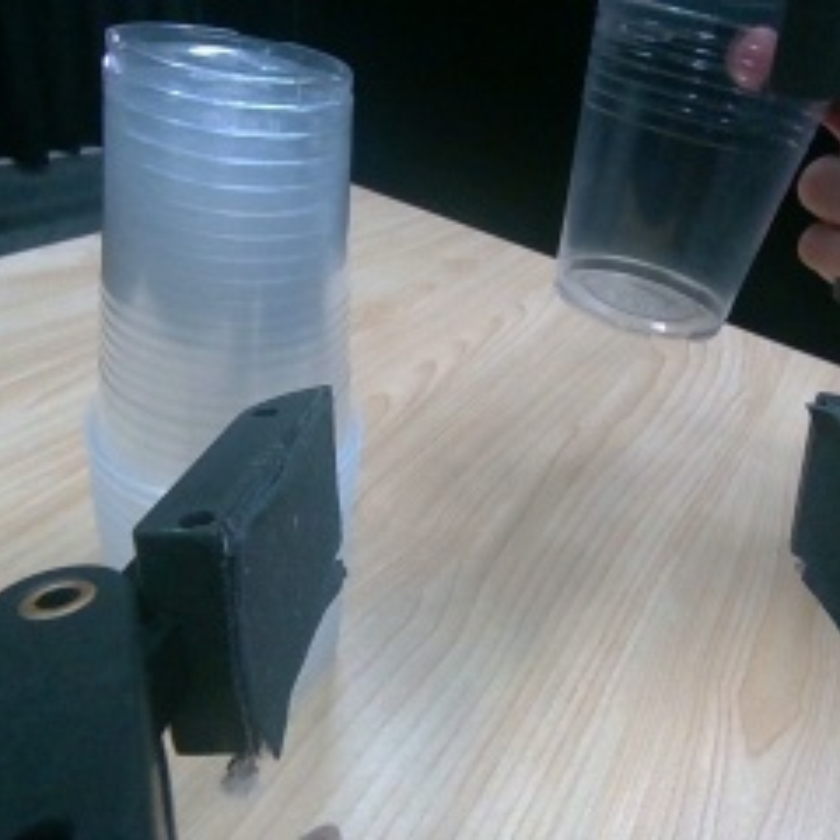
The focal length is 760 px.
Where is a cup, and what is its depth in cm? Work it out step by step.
Position in the image: (687, 152)
Endpoints: (575, 145), (790, 179)
Span in the image = √((790 - 575)² + (179 - 145)²) = 218 px
Actual span ≈ 5.4 cm
Distance = focal length × actual span / span in the image = 760 × 5.4 / 218 = 18.8 cm
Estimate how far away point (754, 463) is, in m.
0.418
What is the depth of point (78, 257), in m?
0.468
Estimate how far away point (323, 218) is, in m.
0.168
